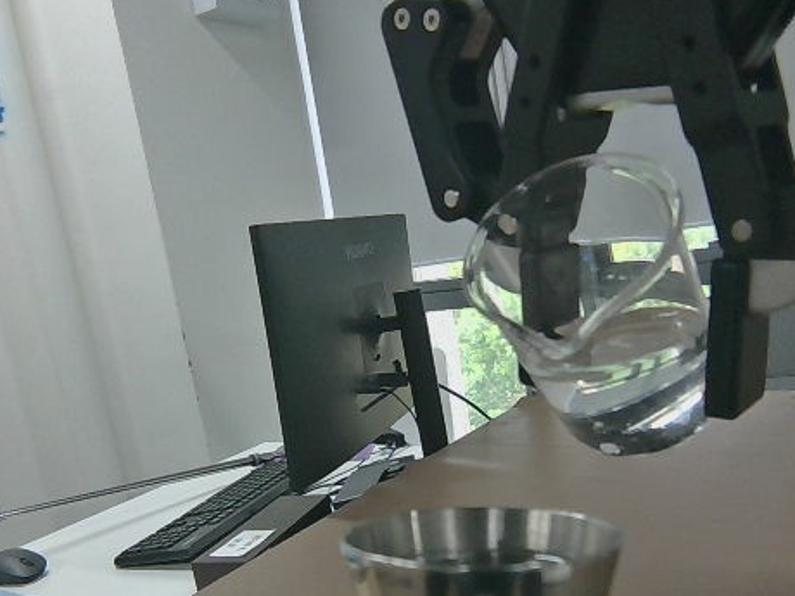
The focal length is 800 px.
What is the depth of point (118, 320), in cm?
249.8
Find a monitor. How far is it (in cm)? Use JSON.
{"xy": [339, 294], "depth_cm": 109.0}
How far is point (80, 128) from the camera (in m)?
2.378
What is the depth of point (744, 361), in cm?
18.9
